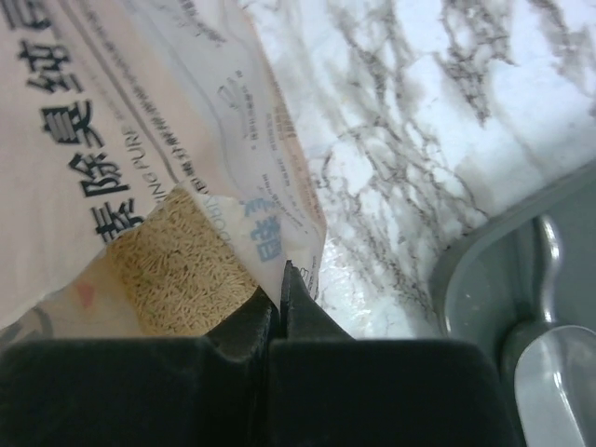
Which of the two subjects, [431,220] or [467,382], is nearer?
[467,382]

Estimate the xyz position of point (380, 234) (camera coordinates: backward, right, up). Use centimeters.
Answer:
(-30.6, 6.7, -0.7)

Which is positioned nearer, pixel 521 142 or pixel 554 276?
pixel 554 276

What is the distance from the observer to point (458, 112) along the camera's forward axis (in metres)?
0.303

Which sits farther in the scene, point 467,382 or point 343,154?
point 343,154

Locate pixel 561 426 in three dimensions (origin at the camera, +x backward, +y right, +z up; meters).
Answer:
(-0.335, 0.241, -0.186)

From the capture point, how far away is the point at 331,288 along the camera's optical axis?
305mm

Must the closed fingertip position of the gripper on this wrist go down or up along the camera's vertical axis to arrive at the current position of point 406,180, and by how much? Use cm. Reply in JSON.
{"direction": "up", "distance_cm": 5.7}

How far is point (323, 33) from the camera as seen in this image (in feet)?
0.936

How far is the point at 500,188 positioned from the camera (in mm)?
313

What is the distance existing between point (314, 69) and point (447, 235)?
6.94 inches

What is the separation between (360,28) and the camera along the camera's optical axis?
11.34 inches

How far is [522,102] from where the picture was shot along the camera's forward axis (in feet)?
1.010

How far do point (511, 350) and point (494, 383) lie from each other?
12.64 inches

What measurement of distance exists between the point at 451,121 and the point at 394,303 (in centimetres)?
16.0

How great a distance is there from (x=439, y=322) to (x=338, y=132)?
180mm

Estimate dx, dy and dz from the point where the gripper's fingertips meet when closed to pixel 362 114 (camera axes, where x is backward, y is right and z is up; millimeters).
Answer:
(-146, 56, 110)

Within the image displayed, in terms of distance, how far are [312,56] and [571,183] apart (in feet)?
0.693

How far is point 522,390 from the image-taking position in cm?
33.2

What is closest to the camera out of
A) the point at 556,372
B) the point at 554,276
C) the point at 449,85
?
the point at 554,276

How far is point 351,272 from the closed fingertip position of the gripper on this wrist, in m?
0.166

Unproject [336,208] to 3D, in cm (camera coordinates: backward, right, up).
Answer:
(-30.0, 3.0, 1.4)

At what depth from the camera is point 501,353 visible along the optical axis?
12.44 inches

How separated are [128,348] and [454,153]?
31.7 centimetres

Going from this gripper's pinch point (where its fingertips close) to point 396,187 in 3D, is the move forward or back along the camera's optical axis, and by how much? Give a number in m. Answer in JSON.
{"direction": "forward", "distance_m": 0.154}

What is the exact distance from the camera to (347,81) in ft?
0.954

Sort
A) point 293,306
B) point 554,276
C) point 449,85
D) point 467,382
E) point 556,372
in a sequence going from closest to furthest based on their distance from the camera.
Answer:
point 467,382
point 293,306
point 554,276
point 449,85
point 556,372
